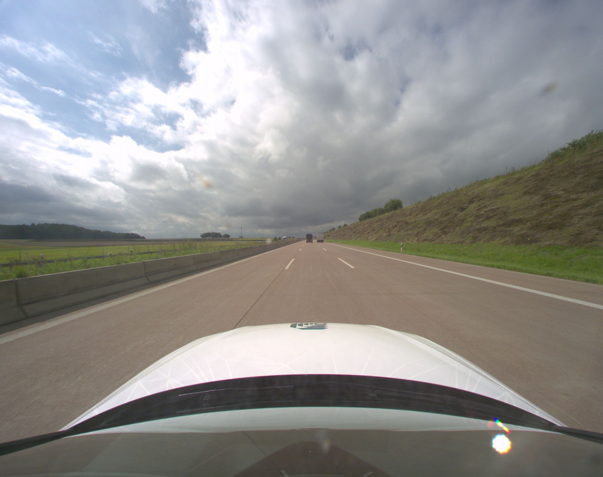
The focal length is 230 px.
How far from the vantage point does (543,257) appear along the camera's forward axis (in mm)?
12516

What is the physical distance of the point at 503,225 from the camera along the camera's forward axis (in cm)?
1867

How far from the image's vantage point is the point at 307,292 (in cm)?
643

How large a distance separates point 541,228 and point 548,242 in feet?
7.24

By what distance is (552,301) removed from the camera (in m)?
5.21

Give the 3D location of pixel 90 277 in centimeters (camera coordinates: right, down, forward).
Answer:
(-583, 109, 612)

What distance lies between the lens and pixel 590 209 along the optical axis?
541 inches

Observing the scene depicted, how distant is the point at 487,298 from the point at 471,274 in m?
4.17

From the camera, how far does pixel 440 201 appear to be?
41.0 meters

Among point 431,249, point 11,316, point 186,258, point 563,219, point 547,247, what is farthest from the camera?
point 431,249

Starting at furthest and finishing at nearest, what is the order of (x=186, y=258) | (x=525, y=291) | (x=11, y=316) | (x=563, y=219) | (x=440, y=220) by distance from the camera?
(x=440, y=220) → (x=563, y=219) → (x=186, y=258) → (x=525, y=291) → (x=11, y=316)

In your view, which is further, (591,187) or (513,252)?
(591,187)

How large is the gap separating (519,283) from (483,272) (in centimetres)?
226

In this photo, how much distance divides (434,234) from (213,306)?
28.4m

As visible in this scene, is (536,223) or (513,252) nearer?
(513,252)

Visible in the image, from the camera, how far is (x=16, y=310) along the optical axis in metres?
4.49

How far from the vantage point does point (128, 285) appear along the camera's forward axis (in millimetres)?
7218

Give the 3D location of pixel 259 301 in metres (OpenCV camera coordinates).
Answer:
(-1.13, 1.56, 5.56)

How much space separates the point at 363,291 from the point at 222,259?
11.4m

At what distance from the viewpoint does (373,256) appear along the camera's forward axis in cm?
1815

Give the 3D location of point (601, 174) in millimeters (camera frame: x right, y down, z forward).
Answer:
(20344, -4279, 15512)

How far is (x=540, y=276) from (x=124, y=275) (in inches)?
571

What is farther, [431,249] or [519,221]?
[431,249]
